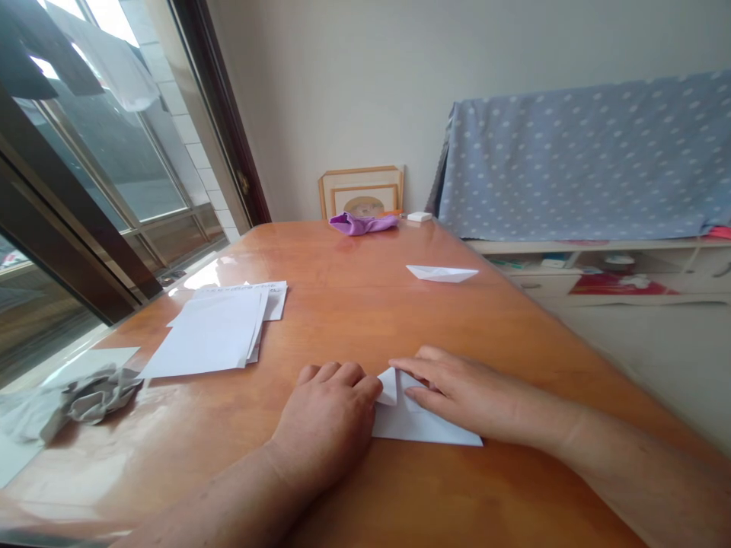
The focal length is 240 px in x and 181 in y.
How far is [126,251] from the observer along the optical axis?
0.546 metres

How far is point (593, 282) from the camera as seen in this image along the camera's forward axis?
64.22 inches

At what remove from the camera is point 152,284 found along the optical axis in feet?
1.993

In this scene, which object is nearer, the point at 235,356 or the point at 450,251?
the point at 235,356

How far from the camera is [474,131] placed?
1102 millimetres

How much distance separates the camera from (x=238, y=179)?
3.726 ft

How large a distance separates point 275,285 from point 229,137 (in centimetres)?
104.5

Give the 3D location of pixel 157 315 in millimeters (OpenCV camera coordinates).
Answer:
(-446, 118, 455)

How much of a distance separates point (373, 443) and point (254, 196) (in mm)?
1378

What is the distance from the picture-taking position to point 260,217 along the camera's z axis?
1.304m

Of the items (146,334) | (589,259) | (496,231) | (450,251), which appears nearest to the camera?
(146,334)

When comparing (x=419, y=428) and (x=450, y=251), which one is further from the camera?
(x=450, y=251)

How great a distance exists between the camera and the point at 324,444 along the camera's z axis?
189 millimetres

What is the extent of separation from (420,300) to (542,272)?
1326 millimetres

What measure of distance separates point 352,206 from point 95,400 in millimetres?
1462

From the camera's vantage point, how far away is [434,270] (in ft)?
1.821

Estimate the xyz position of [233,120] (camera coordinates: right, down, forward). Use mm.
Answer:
(-576, -884, 1018)

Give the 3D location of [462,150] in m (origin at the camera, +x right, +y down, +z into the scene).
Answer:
(0.402, -0.704, 1.151)

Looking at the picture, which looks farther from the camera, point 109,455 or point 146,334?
point 146,334

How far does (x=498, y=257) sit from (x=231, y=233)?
1.607 m

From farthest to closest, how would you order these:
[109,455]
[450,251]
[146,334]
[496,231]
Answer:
[496,231]
[450,251]
[146,334]
[109,455]

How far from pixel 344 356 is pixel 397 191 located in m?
1.394

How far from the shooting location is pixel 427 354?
296 mm
